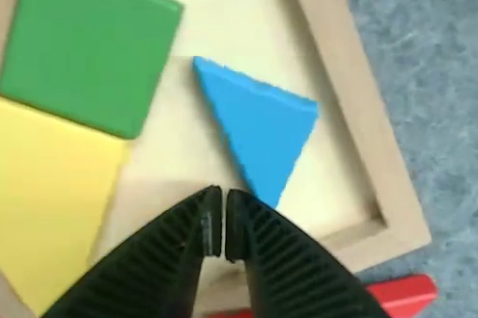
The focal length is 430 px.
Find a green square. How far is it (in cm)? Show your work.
Location: (90, 45)
Opposite edges: (12, 18), (161, 72)
Apparent size = √((161 - 12)² + (72 - 18)²) = 158 px
Real size ≈ 3.5 cm
Distance = focal length · real size / apparent size = 430 · 3.5 / 158 = 9.5 cm
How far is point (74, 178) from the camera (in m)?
0.111
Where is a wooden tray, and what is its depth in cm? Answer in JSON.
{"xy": [347, 78], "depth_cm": 10.7}
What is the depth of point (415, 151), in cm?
12.0
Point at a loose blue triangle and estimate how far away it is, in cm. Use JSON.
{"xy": [259, 127], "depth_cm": 10.8}
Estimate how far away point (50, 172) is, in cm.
11.1
